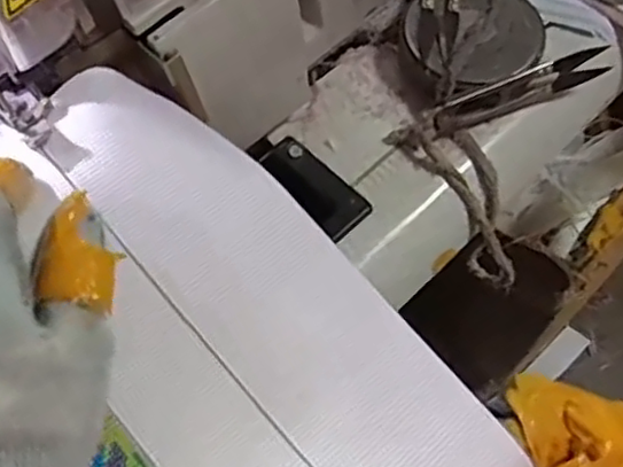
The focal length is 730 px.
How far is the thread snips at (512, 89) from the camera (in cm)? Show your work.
Edges: (435, 130), (609, 65)
Actual size ≈ 10.0 cm
Size in the image = √((609 − 435)² + (130 − 65)²) = 186 px
Depth = focal length × actual size / size in the image = 730 × 10.0 / 186 = 39.2 cm
